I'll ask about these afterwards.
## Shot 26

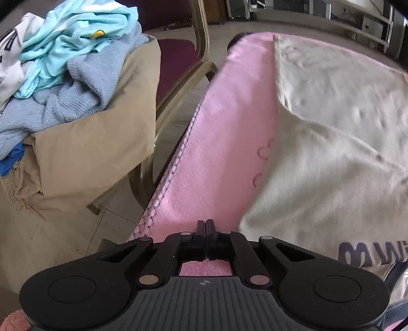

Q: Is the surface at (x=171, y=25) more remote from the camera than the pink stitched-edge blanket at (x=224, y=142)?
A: Yep.
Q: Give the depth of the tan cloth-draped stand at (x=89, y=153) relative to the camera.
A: Approx. 149 mm.
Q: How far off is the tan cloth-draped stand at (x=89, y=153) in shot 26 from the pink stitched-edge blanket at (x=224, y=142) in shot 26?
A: Approx. 143 mm.
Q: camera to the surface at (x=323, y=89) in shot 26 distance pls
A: Approx. 234 mm.
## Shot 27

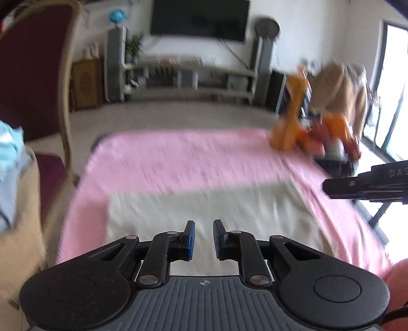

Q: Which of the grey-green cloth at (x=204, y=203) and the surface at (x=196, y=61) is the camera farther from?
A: The surface at (x=196, y=61).
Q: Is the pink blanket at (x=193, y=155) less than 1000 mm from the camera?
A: Yep.
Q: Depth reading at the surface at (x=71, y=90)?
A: Approx. 1631 mm.
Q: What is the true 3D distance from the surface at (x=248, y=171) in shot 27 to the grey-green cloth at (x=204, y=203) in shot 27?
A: Approx. 177 mm.
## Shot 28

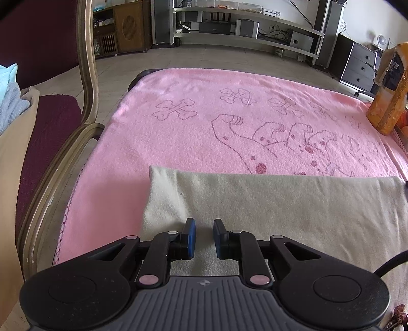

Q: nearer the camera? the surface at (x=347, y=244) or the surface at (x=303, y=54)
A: The surface at (x=347, y=244).
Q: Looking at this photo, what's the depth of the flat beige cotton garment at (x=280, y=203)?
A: Approx. 187 mm.
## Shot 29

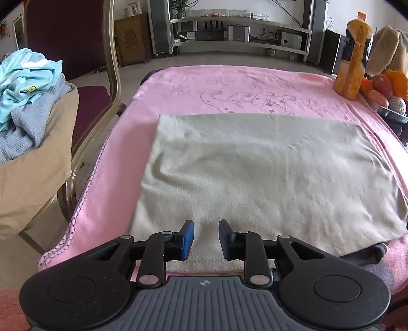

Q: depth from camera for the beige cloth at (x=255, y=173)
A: Approx. 225 mm.
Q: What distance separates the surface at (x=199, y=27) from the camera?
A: Approx. 1711 mm.
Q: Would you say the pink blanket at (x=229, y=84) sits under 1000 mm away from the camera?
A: Yep.
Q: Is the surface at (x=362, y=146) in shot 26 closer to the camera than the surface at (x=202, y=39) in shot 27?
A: Yep.
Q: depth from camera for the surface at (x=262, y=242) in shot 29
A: Approx. 91 mm.
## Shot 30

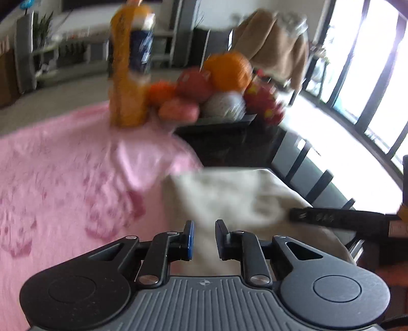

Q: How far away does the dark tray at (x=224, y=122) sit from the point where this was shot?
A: Approx. 400 mm.
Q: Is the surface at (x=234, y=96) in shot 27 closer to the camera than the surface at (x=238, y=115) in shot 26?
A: Nope.
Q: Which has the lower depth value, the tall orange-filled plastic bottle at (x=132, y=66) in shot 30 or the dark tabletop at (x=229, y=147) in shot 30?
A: The tall orange-filled plastic bottle.
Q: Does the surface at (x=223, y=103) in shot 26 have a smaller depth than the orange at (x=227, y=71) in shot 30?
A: Yep.
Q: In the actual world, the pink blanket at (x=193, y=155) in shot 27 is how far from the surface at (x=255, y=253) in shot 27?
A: Approx. 452 mm.
